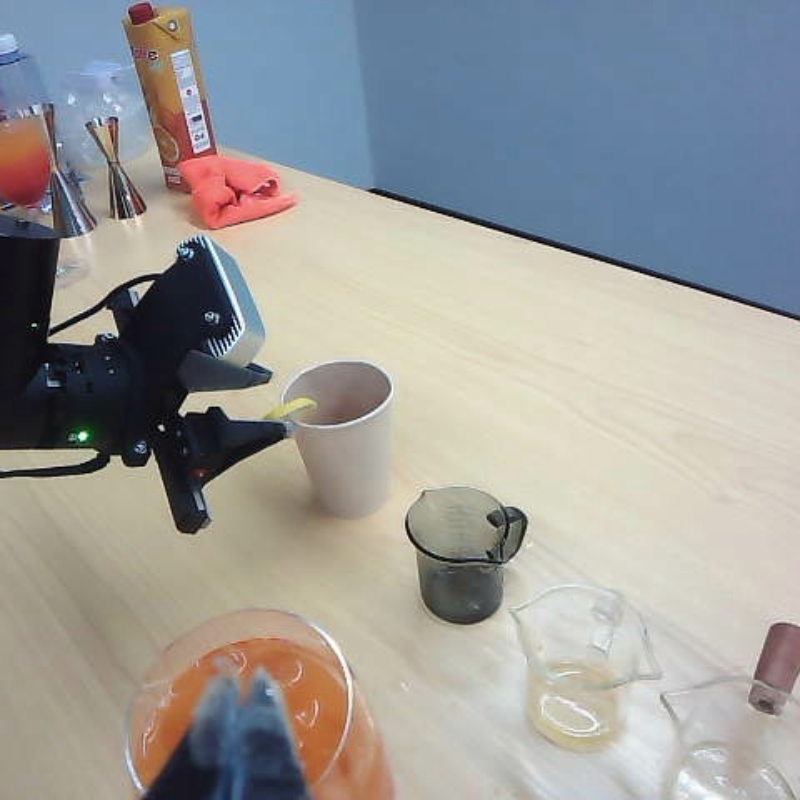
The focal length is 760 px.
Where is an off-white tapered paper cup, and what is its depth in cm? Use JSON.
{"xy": [345, 434], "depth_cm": 48.5}
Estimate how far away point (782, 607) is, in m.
0.433
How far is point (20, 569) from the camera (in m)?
0.549
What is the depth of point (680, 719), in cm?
39.1
